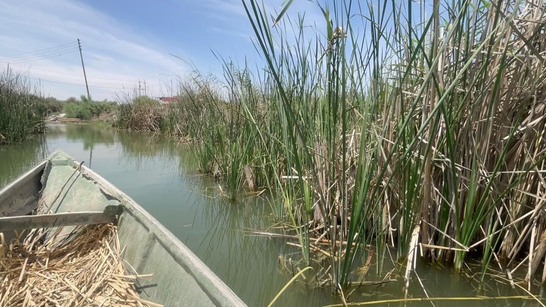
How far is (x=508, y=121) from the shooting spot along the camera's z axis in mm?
1441

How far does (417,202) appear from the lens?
1416 mm

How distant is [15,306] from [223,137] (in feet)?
7.79

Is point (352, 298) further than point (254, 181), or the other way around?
point (254, 181)

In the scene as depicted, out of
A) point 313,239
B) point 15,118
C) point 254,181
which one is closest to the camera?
point 313,239

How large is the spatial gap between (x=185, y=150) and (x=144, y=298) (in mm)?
5612

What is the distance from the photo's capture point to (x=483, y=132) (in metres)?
1.41

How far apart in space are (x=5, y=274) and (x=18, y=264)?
0.10 m

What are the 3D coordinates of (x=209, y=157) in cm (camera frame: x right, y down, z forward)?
(-82, 5, 389)

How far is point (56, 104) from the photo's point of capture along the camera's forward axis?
24984mm

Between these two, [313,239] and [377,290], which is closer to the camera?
[377,290]

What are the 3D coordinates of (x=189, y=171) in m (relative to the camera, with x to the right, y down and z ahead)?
(-1.24, 0.26, 4.49)

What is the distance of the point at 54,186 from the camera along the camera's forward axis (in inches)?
94.3

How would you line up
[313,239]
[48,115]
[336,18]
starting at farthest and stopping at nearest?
1. [48,115]
2. [313,239]
3. [336,18]

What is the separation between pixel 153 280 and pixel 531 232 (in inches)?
69.3

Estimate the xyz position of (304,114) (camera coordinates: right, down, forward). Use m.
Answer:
(0.16, -0.20, 1.53)

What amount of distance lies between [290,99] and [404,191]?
704 mm

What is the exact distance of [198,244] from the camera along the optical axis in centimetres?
212

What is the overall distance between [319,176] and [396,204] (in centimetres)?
42

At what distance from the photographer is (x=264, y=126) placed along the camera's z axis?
2.88 m

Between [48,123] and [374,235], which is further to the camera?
[48,123]

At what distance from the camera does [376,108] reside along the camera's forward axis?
1729 millimetres

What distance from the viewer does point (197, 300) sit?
106 centimetres
